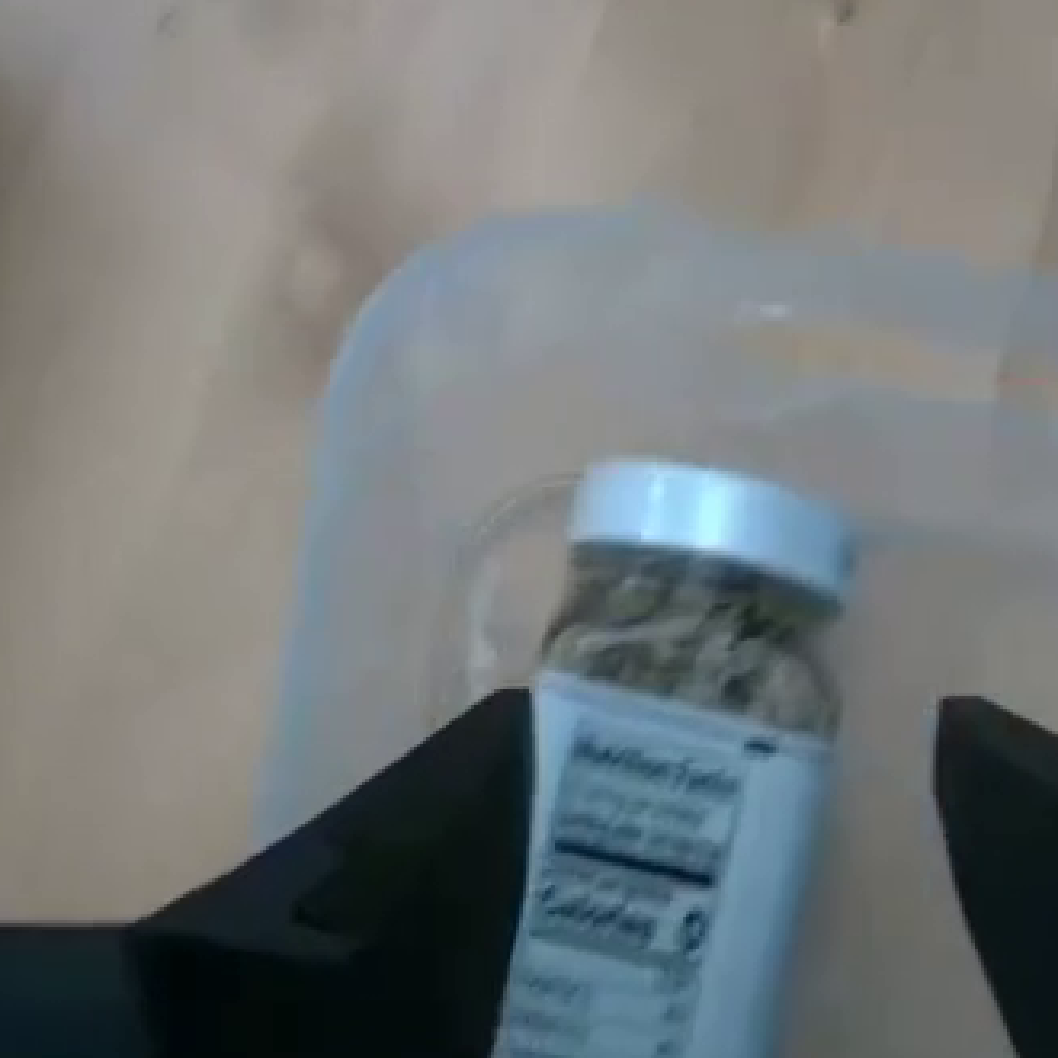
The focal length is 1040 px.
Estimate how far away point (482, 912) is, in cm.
8.3
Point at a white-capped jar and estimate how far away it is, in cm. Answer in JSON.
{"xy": [687, 706], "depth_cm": 13.6}
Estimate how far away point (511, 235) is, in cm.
19.9
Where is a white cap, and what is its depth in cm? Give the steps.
Pixel: (729, 517)
Endpoints: (709, 552), (728, 474)
Apparent size = sqrt((728 - 709)^2 + (552 - 474)^2) = 80 px
True size ≈ 1.1 cm
Depth = focal length * true size / apparent size = 1040 * 1.1 / 80 = 14.3 cm
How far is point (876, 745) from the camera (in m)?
0.191
